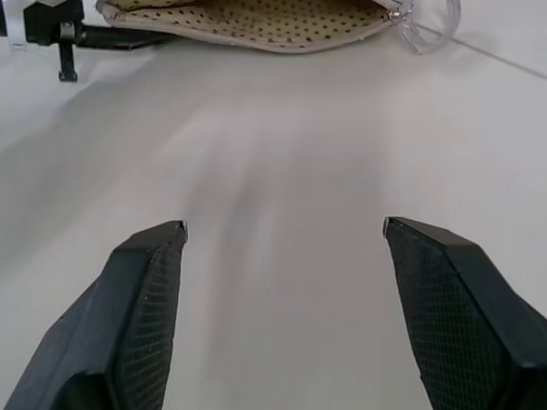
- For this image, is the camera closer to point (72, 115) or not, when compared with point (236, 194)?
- No.
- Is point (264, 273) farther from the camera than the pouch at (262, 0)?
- No.
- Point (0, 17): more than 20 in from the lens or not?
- No.
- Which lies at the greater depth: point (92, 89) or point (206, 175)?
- Point (92, 89).
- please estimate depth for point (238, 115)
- 10.0 in.
